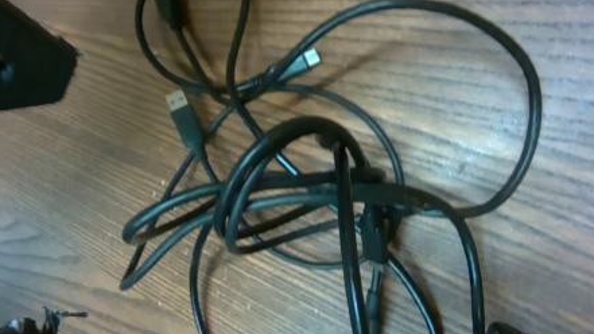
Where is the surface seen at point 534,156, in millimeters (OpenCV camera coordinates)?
(104, -4, 198)

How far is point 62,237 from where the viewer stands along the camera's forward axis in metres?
0.33

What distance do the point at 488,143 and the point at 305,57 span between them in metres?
0.10

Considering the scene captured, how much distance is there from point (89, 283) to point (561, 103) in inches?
12.28

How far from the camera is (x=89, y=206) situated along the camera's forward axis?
1.028 feet

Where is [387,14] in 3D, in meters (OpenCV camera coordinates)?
(0.046, -0.078, 0.228)

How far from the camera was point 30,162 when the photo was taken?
346mm

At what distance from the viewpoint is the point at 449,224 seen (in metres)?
0.21

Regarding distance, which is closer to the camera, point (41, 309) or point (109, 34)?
point (109, 34)

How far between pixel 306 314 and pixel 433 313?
67 mm

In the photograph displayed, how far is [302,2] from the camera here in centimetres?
24.8

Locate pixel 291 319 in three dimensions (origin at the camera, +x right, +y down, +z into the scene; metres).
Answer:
(-0.003, 0.086, 0.242)

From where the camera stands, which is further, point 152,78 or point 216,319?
point 152,78

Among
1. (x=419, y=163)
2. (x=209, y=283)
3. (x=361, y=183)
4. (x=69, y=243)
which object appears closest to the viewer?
(x=361, y=183)

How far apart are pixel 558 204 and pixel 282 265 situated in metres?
0.14

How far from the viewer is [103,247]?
30.6 centimetres

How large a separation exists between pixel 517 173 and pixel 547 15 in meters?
0.07

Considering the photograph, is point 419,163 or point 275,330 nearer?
point 419,163

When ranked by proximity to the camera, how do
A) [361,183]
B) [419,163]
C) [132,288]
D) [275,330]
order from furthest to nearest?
[132,288] > [275,330] > [419,163] > [361,183]

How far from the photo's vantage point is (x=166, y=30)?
0.951 ft

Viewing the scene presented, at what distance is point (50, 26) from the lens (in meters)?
0.34

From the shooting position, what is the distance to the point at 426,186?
0.22m

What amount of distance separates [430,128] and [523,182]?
47mm
